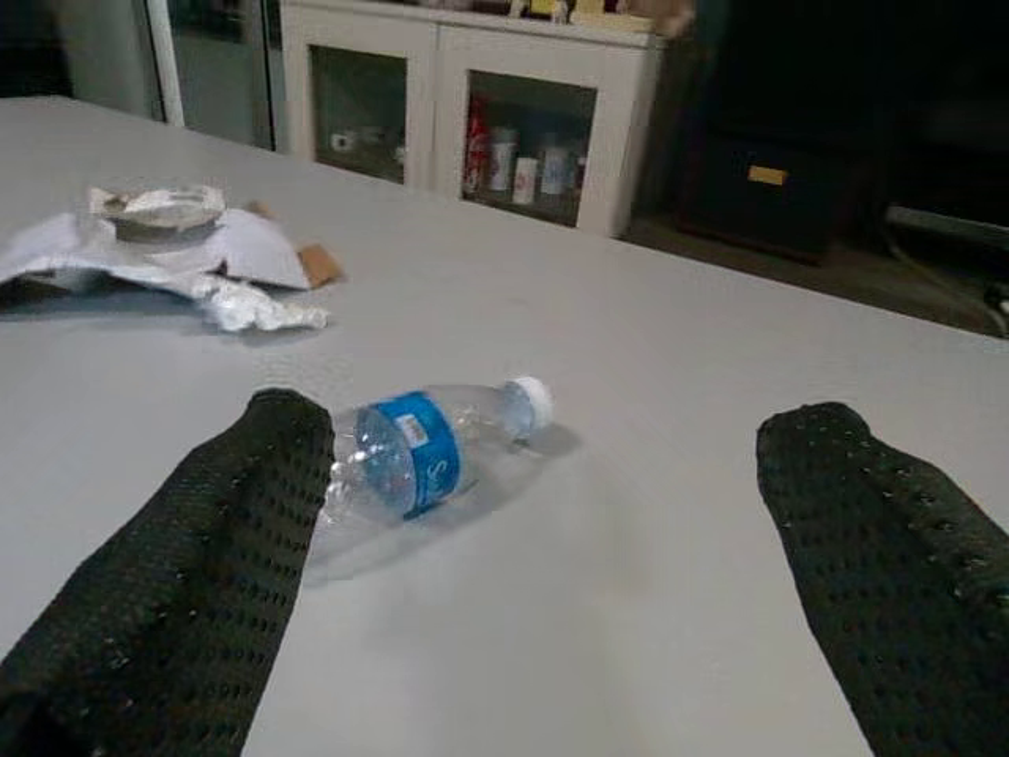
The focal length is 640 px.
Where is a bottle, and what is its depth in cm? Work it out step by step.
Location: (412, 450)
Edge pixels: (404, 394), (442, 500)
Span in pixels = √((442 - 404)² + (500 - 394)²) = 113 px
Physical span ≈ 4.8 cm
Depth = focal length · physical span / span in pixels = 640 · 4.8 / 113 = 27.2 cm
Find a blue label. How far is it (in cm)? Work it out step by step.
Location: (418, 418)
Edge pixels: (407, 395), (436, 503)
Span in pixels = √((436 - 407)² + (503 - 395)²) = 112 px
Physical span ≈ 4.8 cm
Depth = focal length · physical span / span in pixels = 640 · 4.8 / 112 = 27.4 cm
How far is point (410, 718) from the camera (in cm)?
20.5
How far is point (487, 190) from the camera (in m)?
1.240
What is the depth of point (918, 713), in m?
0.066
